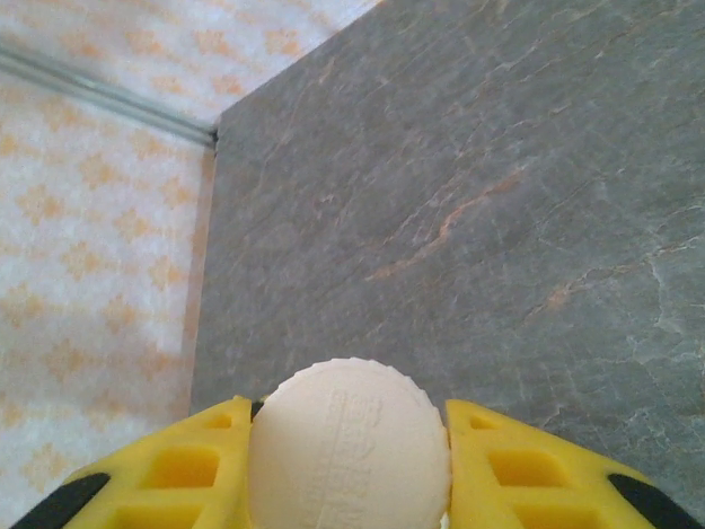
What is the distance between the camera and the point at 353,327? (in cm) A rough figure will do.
44 cm
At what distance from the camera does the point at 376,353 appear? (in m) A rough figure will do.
0.42 m
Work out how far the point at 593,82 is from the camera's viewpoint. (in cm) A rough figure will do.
31 cm
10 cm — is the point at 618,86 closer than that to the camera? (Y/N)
N
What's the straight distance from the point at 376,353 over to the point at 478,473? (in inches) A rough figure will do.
14 in
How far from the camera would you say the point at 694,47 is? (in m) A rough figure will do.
0.27 m
